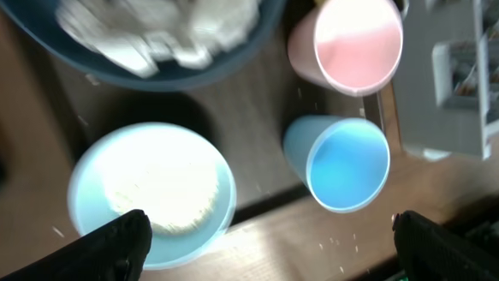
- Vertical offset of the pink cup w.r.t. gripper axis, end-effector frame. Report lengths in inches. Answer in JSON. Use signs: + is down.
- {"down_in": -1.3}
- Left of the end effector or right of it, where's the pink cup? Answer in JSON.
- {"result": "right"}
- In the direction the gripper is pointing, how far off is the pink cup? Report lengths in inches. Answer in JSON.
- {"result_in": 7.7}
